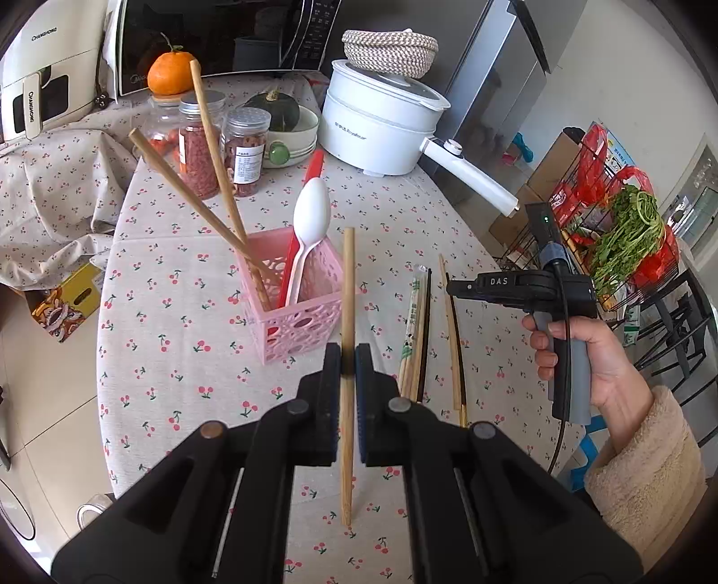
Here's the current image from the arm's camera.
Input: How far does the surface at (532, 328) lie from the point of view of this shot, in centimeters? Round it. Number only.
Output: 23
Input: Find the distance between the surface at (573, 382) and the camera. (Unit: centimeters) Round it. Number only.
Output: 17
Input: Depth estimate for the surface at (306, 303), please. (Unit: centimeters) Round it. Number only.
Output: 18
Input: What's the distance to the surface at (258, 184) from the camera position, in centimeters? Round it. Number only.
Output: 39
